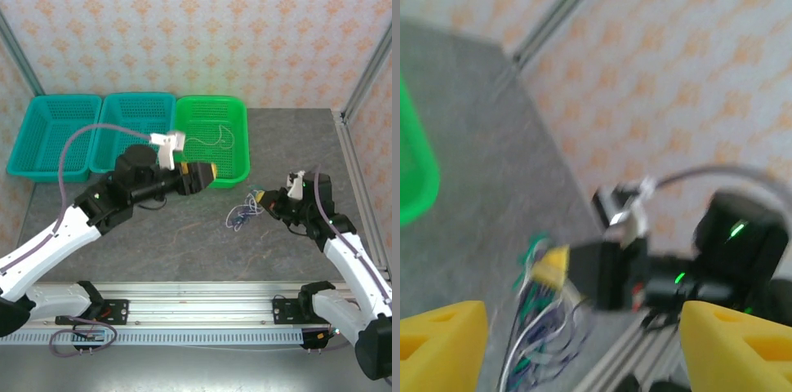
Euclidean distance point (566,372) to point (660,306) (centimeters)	26.3
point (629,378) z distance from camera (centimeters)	55.5
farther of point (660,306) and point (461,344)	point (660,306)
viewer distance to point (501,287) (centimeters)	45.8
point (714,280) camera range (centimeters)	29.0
